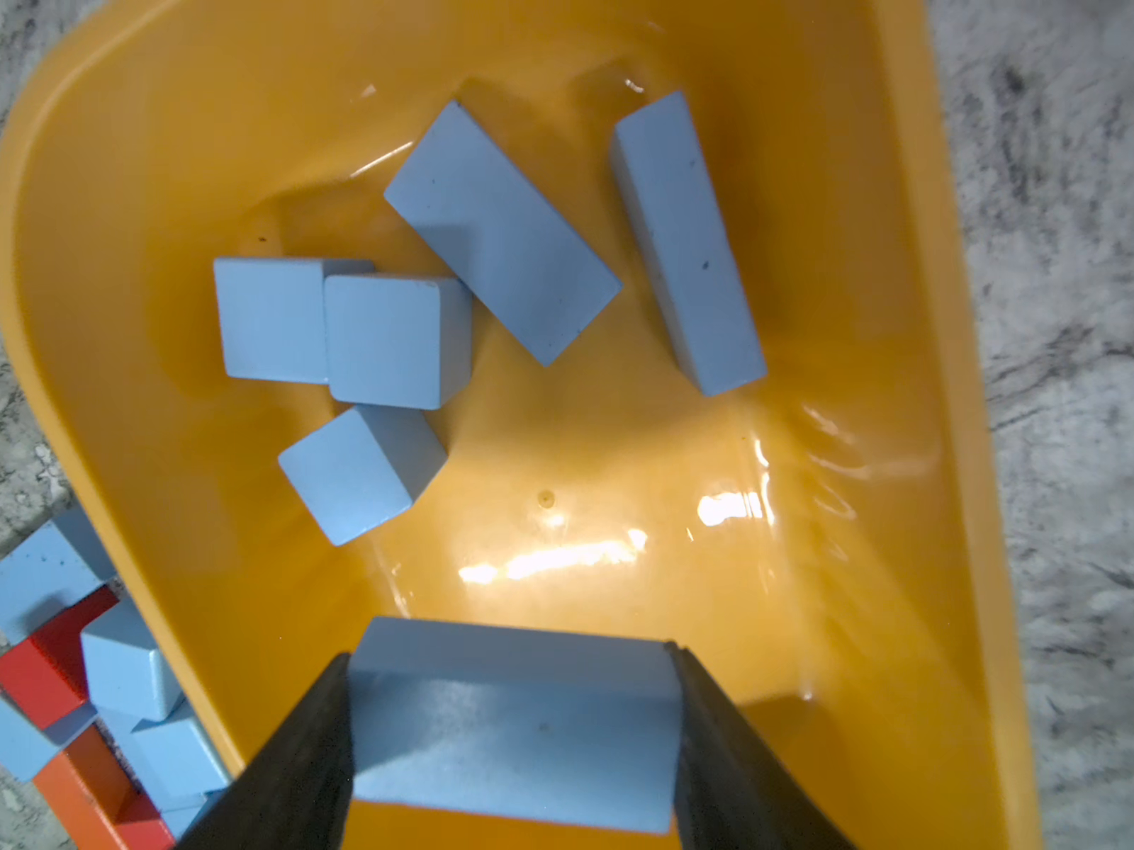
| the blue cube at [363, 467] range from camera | 12.7 cm |
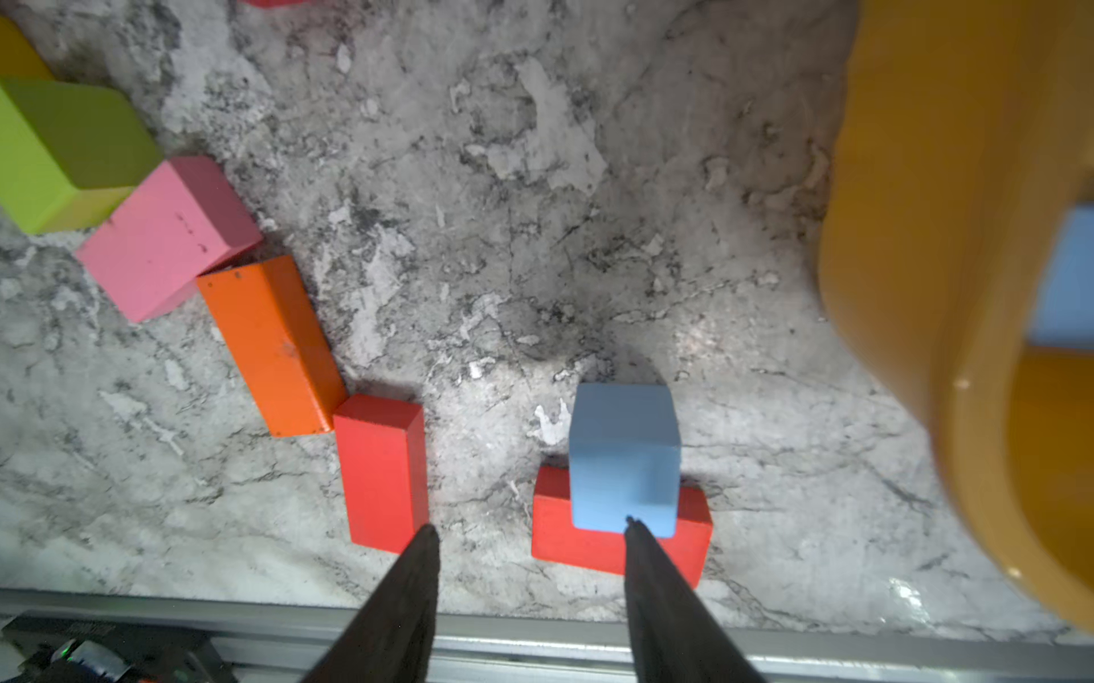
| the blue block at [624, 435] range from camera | 10.4 cm |
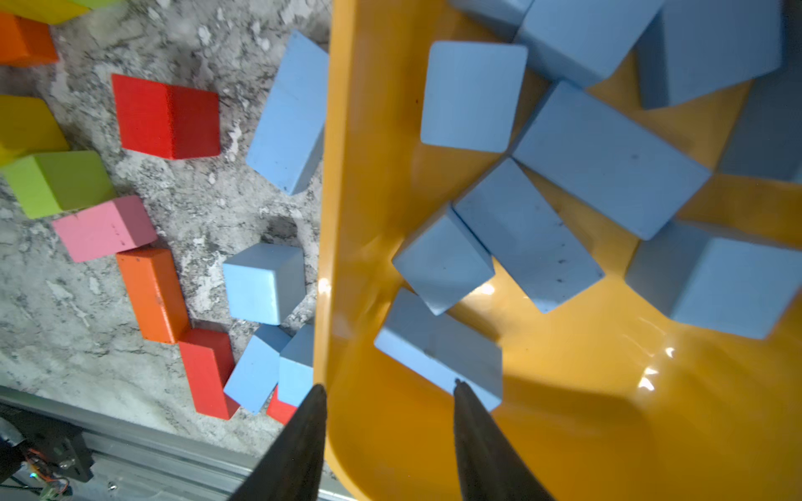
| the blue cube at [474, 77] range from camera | 8.9 cm |
